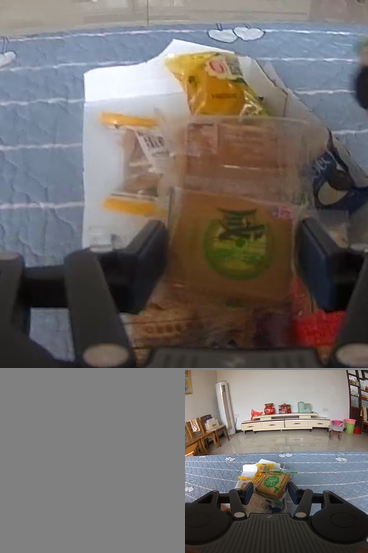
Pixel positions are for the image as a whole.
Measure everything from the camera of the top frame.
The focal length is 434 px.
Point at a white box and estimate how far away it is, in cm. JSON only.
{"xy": [116, 83], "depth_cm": 37.0}
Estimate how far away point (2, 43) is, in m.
0.443
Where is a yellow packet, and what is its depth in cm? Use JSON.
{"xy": [214, 89], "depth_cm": 28.5}
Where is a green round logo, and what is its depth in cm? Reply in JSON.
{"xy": [237, 244], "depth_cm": 12.5}
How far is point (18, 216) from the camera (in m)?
0.258
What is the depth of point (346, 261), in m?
0.101
